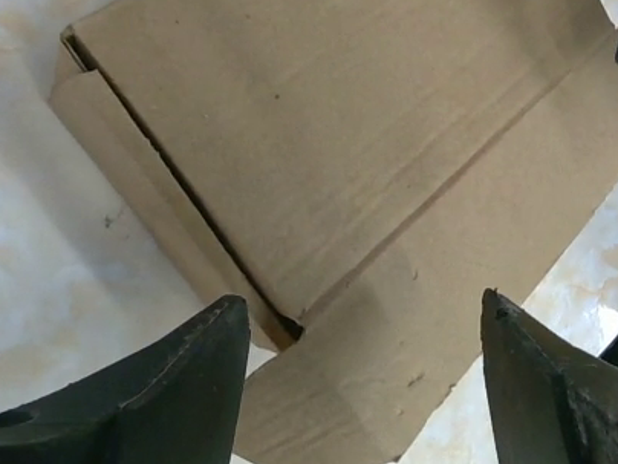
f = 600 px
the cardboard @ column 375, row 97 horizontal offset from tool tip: right: 0.4 cm
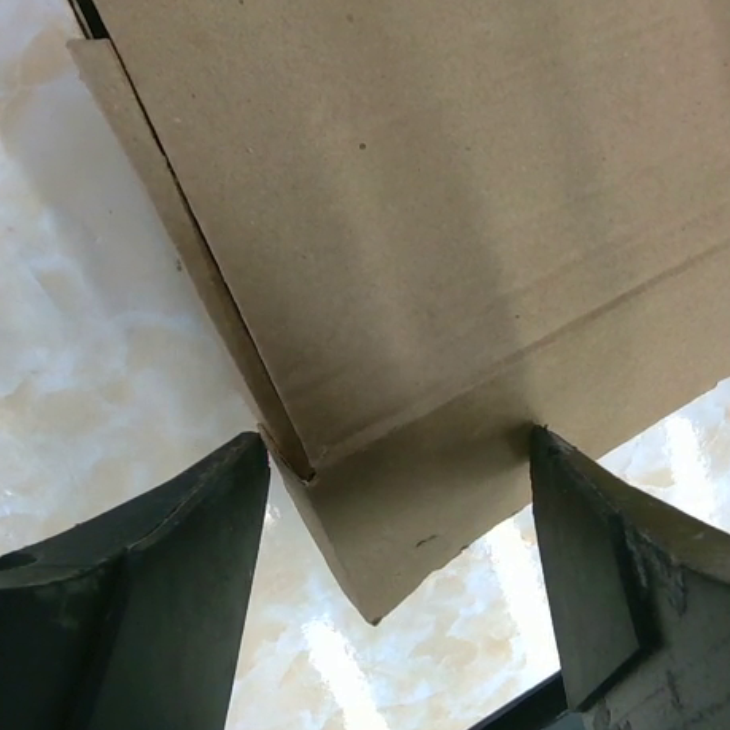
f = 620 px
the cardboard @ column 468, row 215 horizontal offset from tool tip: right: 1.4 cm
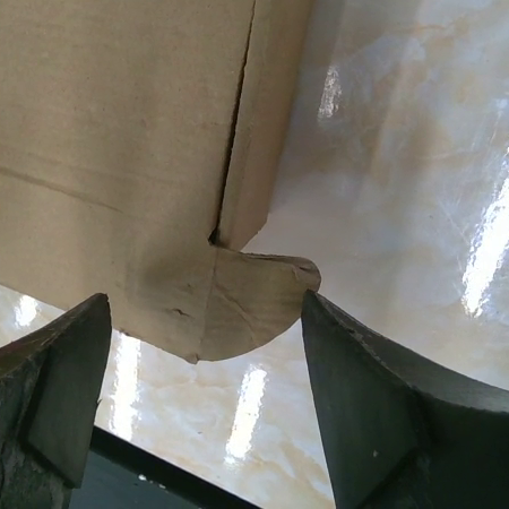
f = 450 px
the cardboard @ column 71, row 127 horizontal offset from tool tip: left: 4.4 cm
